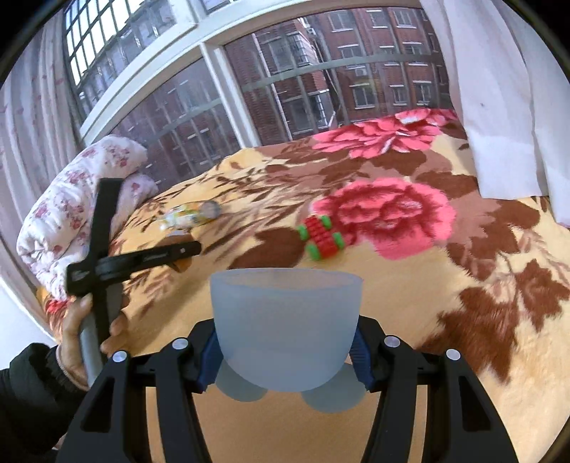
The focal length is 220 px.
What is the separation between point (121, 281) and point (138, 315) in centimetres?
12.5

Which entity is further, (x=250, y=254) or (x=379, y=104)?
(x=379, y=104)

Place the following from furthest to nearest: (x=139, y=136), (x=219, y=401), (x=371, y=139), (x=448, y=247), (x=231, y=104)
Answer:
(x=139, y=136) > (x=231, y=104) > (x=371, y=139) > (x=448, y=247) > (x=219, y=401)

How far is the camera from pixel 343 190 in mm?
331

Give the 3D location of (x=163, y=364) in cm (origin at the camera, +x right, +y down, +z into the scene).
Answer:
(-4.4, 4.2, 6.1)

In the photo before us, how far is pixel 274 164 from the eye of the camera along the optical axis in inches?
20.07

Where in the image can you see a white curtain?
(499, 106)

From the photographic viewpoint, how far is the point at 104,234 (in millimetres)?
150

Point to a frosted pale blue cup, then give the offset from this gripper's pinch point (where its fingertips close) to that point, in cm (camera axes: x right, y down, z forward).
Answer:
[285, 327], offset (-0.2, -1.1, -6.3)

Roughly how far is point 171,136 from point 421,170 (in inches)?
35.86

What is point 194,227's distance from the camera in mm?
395

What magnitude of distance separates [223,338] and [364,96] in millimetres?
723

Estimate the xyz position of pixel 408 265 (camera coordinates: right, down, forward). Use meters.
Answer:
(0.124, 0.019, 0.199)

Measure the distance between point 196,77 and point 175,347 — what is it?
861 mm

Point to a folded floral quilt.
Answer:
(71, 206)

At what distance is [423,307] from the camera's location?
150 mm

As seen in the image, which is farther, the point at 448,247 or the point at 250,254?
the point at 250,254

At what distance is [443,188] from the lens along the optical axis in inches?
10.17

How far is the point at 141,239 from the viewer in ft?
1.459

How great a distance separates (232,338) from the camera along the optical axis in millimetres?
73
